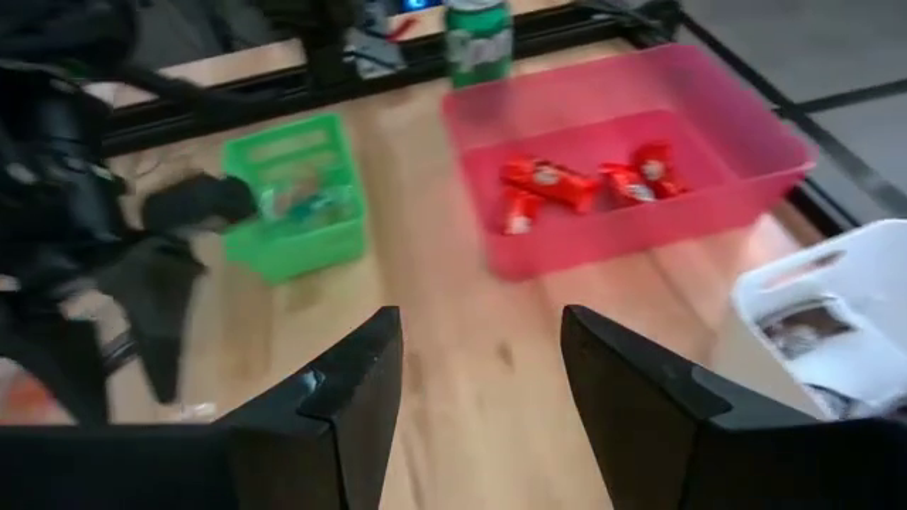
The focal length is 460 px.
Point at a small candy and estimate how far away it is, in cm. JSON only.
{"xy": [543, 177], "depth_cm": 41.4}
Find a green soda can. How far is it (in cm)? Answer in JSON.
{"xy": [471, 34], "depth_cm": 41.8}
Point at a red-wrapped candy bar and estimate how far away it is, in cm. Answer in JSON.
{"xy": [628, 186], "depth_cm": 39.8}
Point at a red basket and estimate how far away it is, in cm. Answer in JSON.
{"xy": [571, 115], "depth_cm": 47.2}
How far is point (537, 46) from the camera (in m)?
0.559
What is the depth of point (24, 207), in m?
0.211
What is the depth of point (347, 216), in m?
0.406
